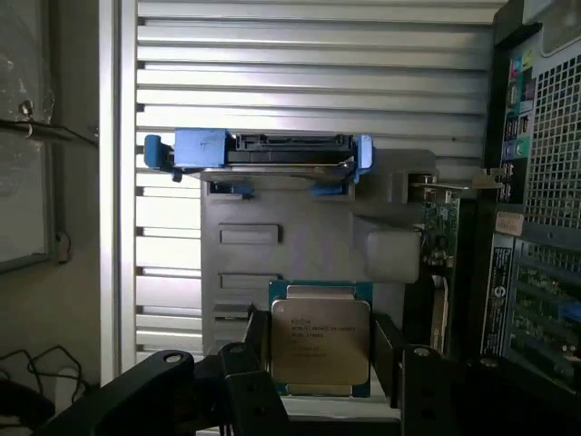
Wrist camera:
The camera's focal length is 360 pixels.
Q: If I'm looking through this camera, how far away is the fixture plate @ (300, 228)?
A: around 33.4 cm
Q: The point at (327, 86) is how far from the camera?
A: around 33.0 cm
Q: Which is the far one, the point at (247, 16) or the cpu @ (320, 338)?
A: the point at (247, 16)
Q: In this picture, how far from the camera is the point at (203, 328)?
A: around 34.6 cm
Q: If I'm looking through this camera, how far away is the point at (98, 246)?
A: around 118.0 cm
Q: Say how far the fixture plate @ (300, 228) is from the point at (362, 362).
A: around 20.5 cm
